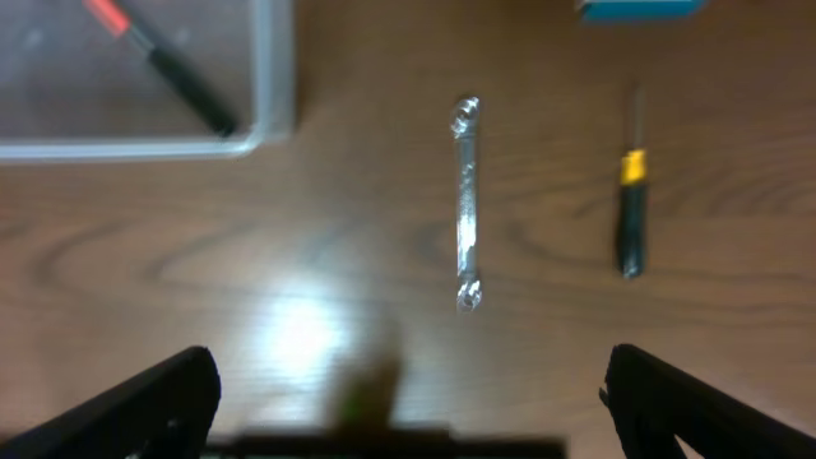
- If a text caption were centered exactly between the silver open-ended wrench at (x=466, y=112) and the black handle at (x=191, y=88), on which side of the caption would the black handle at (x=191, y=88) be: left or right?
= left
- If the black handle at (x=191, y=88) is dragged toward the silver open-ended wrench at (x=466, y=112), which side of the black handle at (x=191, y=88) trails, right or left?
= left
